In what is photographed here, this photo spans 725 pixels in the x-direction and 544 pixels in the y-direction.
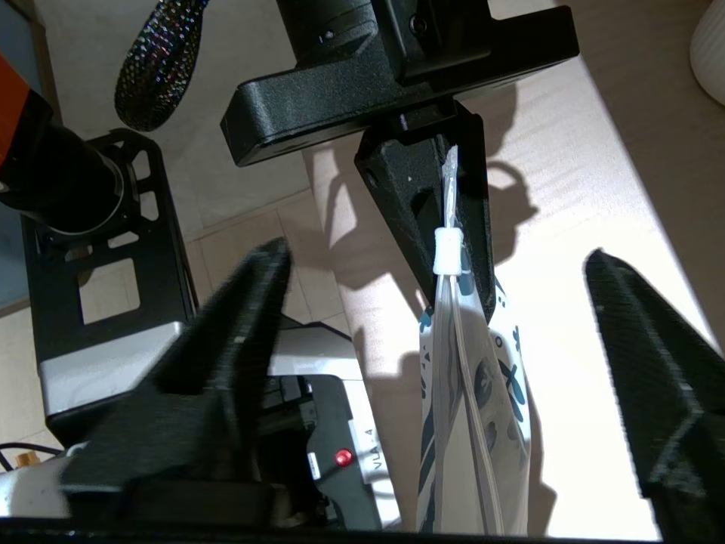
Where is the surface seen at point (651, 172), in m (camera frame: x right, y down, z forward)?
(0.188, -0.065, 0.301)

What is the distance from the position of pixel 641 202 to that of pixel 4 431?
4.785ft

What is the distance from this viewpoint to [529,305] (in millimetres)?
293

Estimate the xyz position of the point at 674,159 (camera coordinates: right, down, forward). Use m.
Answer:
(0.204, -0.074, 0.301)

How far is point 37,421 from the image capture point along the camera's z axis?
1.219 meters

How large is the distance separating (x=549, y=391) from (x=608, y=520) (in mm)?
75

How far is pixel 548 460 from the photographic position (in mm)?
270

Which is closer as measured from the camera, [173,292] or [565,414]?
[565,414]

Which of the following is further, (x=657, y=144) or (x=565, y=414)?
(x=657, y=144)

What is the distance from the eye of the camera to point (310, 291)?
1151 mm

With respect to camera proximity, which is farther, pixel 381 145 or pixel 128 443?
pixel 381 145

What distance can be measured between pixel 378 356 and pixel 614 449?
14.7cm

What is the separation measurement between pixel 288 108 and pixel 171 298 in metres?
0.390

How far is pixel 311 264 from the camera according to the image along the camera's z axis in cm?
117.2

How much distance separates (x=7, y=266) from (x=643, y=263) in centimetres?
122.2

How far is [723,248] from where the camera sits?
28.2 centimetres

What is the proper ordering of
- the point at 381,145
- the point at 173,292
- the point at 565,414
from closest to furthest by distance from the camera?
the point at 381,145 → the point at 565,414 → the point at 173,292

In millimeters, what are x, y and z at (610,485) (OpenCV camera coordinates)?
(139, 120, 261)

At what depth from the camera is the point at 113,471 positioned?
6.7 centimetres

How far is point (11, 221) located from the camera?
1.051 metres

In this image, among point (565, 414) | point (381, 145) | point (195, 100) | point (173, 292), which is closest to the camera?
point (381, 145)

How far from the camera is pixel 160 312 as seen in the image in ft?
1.596

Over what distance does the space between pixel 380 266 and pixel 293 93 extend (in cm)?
18.3
